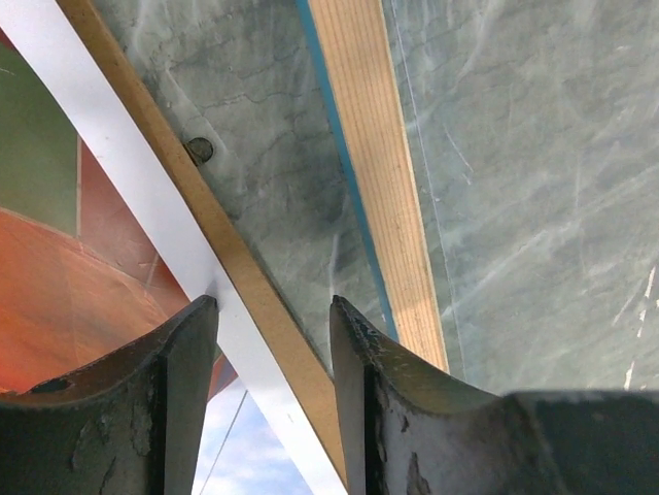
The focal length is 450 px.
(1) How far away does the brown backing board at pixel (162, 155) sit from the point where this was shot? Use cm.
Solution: ~11.8 centimetres
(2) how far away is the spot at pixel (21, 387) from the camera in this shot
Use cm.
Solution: ~14.8 centimetres
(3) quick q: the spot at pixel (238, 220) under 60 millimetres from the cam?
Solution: no
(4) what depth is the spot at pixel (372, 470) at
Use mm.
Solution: ~78 millimetres
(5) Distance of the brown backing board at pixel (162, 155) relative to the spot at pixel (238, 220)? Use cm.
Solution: ~3.2 centimetres
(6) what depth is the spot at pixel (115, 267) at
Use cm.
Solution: ~13.2 centimetres
